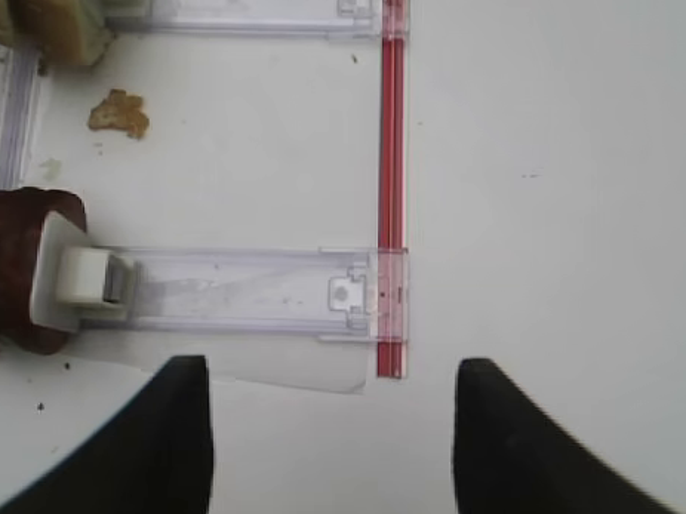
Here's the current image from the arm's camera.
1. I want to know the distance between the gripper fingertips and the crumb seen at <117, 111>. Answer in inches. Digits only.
9.1
